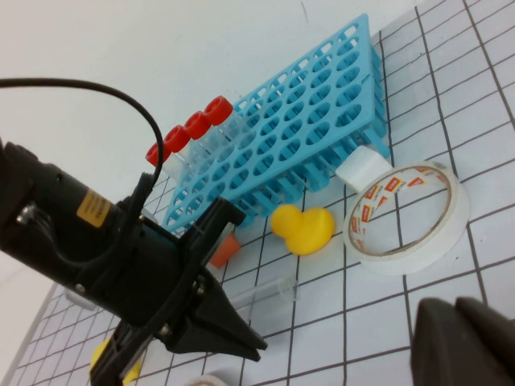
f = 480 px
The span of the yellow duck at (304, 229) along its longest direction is 2.1 inches.
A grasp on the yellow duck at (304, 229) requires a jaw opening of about 1.5 inches.
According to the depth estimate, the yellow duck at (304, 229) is 16.0 inches from the camera.
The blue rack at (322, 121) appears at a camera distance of 17.4 inches.
